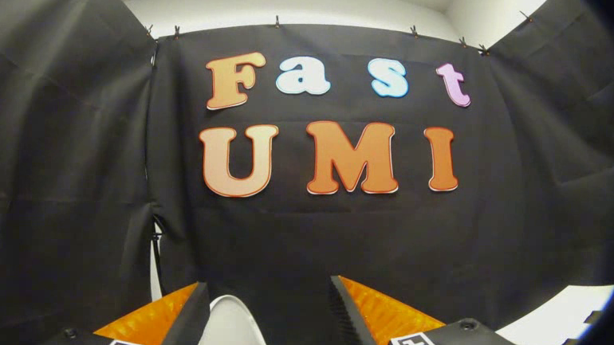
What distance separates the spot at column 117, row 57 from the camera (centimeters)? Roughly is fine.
78 centimeters
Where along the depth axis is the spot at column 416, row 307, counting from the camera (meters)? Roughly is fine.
1.01 meters
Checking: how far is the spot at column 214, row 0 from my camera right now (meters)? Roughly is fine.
1.66 meters
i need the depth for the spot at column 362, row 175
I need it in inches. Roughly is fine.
42 inches
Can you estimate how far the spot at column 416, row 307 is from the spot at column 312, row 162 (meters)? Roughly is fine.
0.92 meters
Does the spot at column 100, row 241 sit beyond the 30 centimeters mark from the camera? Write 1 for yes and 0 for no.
1
